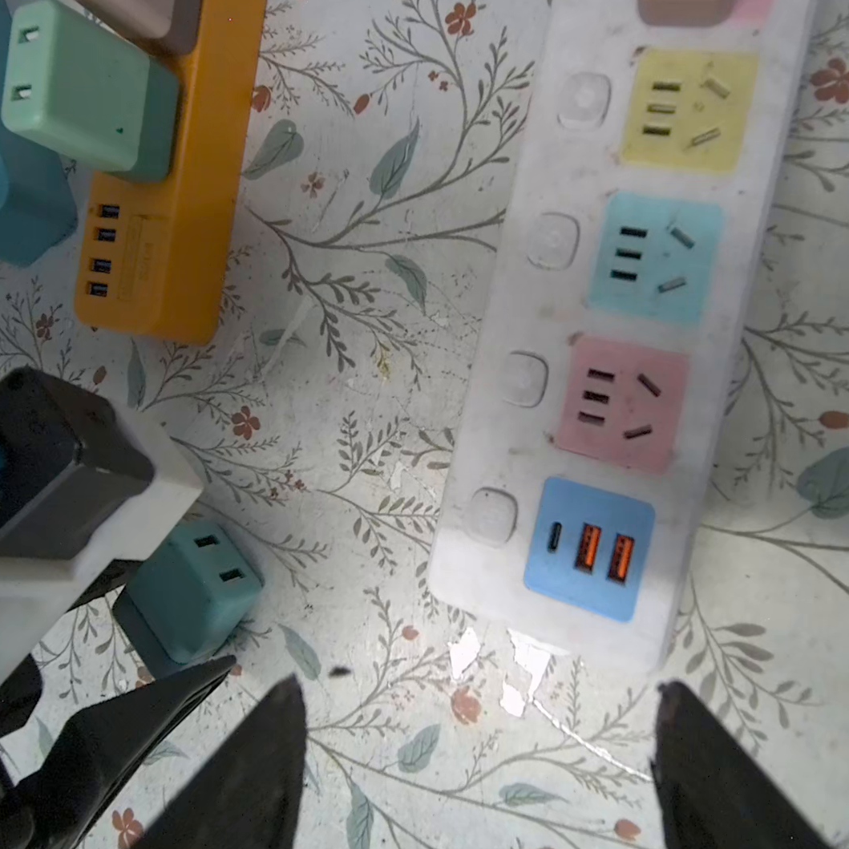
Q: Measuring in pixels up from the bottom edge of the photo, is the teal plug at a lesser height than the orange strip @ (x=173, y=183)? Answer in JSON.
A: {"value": "yes"}
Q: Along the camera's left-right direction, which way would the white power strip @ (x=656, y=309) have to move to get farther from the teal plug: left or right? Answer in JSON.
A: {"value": "right"}
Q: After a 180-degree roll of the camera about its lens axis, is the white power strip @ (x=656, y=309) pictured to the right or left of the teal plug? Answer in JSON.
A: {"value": "left"}
